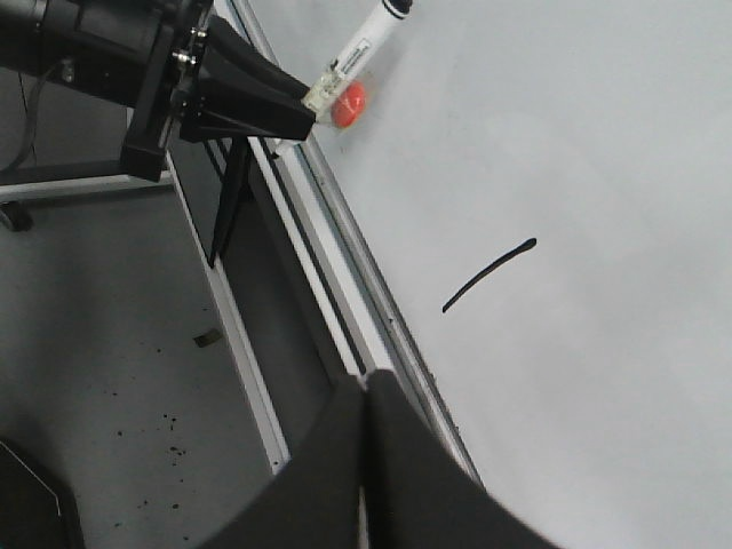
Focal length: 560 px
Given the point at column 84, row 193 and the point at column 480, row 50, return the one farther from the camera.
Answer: The point at column 84, row 193.
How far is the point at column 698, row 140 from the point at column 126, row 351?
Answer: 1.172m.
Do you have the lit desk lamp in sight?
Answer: No.
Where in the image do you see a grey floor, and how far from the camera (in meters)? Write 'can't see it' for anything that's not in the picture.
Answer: column 103, row 343, 1.157m
